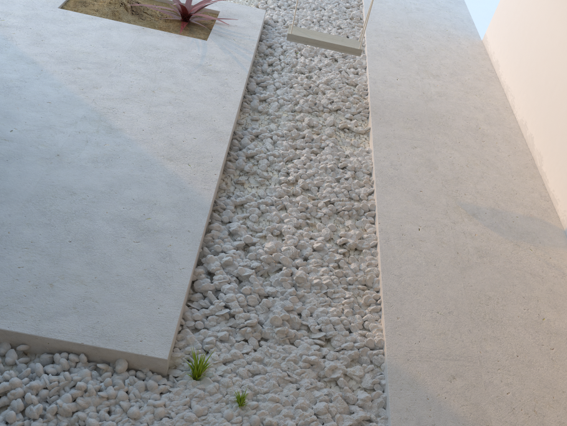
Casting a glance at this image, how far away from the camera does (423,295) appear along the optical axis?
248 cm

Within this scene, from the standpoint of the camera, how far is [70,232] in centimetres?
228

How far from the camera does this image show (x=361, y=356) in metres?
2.19

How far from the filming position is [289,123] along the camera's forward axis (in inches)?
134

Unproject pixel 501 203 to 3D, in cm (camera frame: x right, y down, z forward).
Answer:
(124, -5, 316)

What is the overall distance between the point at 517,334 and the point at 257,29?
2864mm

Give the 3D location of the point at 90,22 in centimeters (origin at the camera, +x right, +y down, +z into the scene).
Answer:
(-128, -126, 377)

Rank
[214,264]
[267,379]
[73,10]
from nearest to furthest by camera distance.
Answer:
[267,379], [214,264], [73,10]

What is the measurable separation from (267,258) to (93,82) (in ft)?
5.17

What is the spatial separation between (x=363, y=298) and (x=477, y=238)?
84 centimetres

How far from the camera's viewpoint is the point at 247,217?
273cm

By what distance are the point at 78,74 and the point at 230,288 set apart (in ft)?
5.78

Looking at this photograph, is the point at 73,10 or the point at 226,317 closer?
the point at 226,317

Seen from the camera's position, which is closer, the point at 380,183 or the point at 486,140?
the point at 380,183

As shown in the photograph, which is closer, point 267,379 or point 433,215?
point 267,379

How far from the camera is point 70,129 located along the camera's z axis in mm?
2818

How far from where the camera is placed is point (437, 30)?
5.06m

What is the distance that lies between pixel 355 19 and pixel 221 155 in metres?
2.67

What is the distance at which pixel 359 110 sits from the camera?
3729mm

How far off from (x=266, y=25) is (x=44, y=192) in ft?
8.75

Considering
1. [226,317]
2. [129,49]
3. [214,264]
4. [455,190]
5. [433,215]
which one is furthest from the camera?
[129,49]

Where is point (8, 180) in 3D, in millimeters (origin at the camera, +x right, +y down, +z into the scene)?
(-1217, -141, 2442)

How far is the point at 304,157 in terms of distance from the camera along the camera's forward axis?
10.3 feet
